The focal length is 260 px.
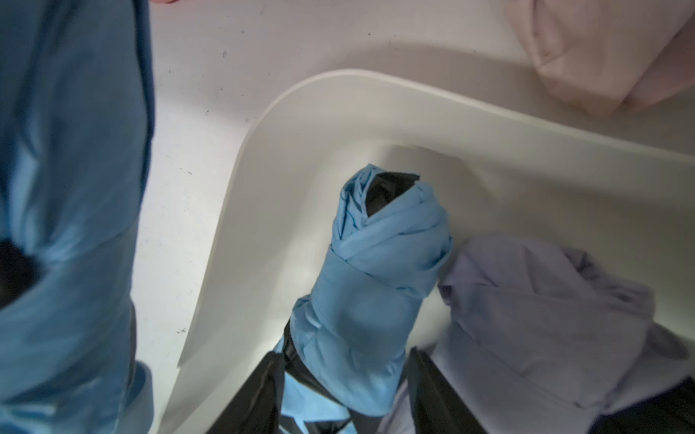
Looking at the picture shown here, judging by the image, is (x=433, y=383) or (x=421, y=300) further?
(x=421, y=300)

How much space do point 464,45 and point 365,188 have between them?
0.369 feet

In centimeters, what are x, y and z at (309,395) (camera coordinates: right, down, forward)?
(-1.7, 7.2, 11.1)

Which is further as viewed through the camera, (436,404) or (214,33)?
(214,33)

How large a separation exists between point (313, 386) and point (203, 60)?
0.803 feet

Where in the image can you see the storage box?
(332,81)

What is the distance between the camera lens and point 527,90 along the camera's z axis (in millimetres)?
146

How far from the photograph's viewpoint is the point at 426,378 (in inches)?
3.02

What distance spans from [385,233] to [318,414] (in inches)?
3.11

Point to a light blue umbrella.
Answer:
(55, 189)

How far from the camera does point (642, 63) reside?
119 millimetres

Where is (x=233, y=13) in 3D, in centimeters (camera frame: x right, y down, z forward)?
(-9.4, -15.5, 20.8)

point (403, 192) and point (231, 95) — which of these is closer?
point (403, 192)

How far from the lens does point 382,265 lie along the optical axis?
0.359 ft

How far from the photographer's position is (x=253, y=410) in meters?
0.07

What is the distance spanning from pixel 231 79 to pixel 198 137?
5.3cm

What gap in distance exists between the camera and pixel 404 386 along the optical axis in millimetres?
136

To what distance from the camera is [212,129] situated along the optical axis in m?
0.21

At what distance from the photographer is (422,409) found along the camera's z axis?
0.235ft
